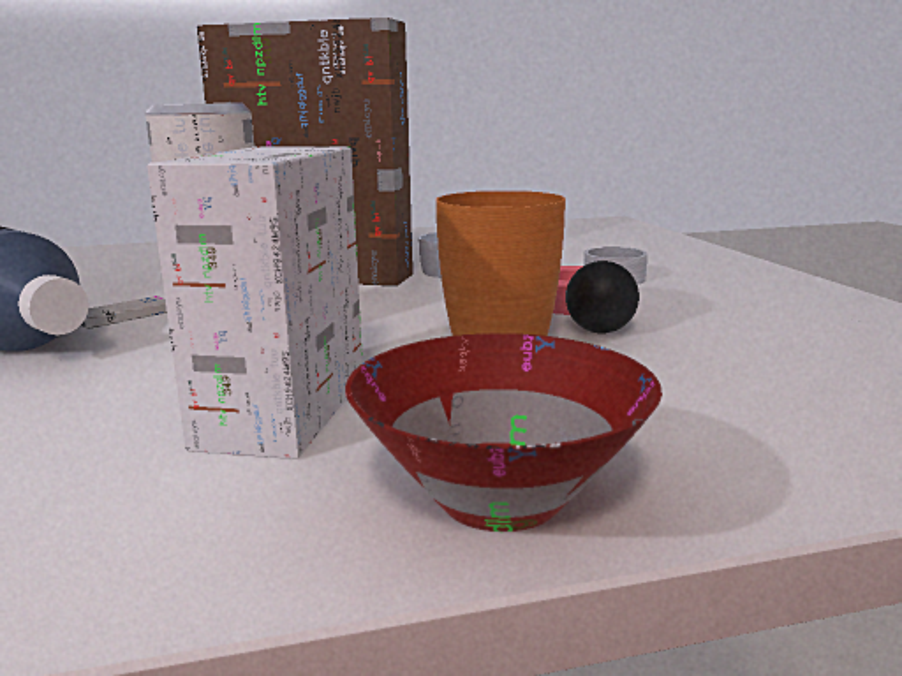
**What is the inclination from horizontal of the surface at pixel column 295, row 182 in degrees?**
90

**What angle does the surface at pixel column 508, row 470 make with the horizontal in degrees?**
57

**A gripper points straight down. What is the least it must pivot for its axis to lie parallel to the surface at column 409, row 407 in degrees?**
35

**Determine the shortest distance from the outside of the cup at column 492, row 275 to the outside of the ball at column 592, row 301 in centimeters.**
1.6

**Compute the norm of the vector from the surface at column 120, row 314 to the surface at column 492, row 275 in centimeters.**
25.6

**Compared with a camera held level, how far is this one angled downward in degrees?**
18

